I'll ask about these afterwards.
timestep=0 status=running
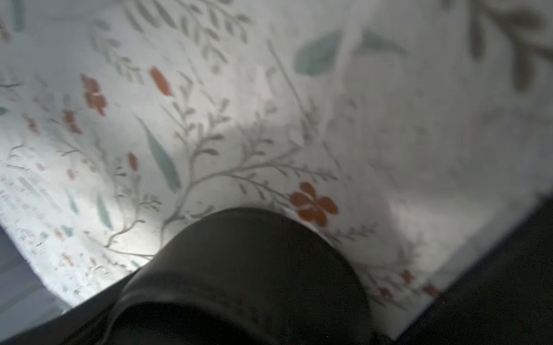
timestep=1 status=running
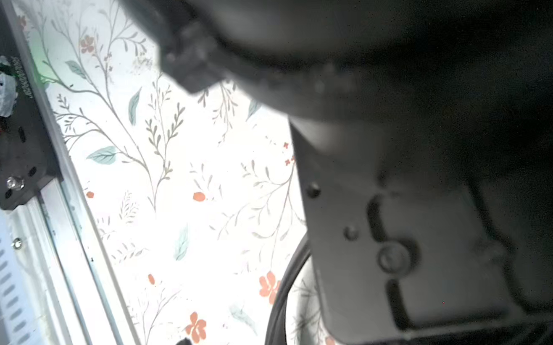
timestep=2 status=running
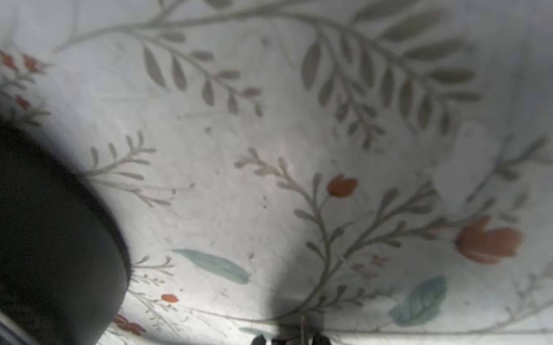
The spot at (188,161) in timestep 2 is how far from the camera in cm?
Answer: 7.1 cm.
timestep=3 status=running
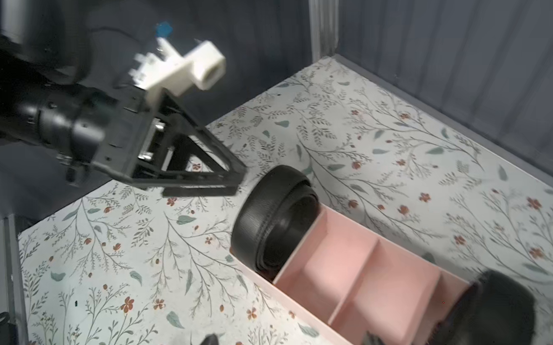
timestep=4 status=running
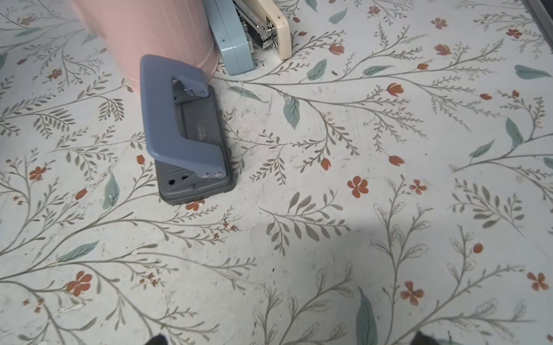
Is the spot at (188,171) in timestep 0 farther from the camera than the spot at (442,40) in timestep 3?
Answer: Nope.
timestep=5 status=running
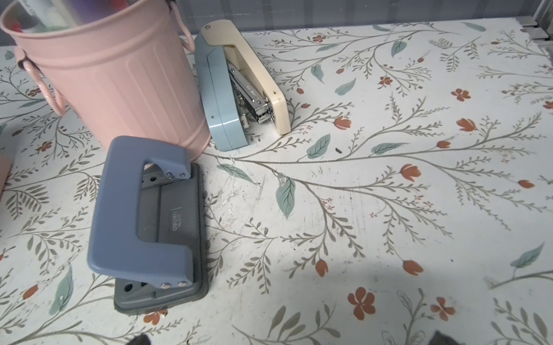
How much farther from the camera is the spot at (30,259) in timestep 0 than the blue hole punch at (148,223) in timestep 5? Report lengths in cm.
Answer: 25.0 cm.
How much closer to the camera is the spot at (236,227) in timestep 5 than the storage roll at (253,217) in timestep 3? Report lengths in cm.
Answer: 8.6 cm.
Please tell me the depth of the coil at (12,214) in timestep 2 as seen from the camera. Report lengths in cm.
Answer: 7.7 cm.
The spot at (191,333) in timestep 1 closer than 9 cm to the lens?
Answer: Nope.
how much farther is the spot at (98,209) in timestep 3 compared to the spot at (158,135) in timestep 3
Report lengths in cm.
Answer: 30.5 cm.
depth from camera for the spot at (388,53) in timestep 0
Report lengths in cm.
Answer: 5.6 cm.
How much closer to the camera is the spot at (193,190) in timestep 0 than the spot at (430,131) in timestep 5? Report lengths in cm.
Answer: 13.1 cm.
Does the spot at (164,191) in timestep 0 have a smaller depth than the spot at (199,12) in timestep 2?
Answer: Nope.
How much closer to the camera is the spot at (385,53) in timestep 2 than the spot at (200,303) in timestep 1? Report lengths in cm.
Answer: 15.1 cm.
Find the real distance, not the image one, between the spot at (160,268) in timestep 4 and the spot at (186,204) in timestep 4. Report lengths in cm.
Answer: 4.7 cm.
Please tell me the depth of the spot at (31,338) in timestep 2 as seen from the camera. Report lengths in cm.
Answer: 7.8 cm.
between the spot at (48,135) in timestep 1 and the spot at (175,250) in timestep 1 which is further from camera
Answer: The spot at (48,135) in timestep 1.
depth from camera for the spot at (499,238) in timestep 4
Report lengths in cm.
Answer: 19.1 cm.
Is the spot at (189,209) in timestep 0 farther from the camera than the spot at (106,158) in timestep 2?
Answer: Yep.
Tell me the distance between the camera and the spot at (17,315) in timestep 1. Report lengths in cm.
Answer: 26.1 cm.
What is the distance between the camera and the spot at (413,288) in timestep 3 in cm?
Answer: 34.3 cm.
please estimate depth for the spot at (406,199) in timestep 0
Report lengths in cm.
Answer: 6.6 cm.
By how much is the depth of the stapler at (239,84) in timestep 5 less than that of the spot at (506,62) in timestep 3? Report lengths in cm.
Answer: 15.0 cm.
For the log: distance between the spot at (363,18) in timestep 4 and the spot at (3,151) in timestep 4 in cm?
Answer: 37.4 cm.
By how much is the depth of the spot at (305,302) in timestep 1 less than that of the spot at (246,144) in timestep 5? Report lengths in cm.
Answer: 8.2 cm.
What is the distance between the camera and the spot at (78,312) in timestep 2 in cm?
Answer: 8.5 cm.
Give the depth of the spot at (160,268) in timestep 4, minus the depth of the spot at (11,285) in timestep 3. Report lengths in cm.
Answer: -24.1 cm.
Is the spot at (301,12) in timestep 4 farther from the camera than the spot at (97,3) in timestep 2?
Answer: Yep.
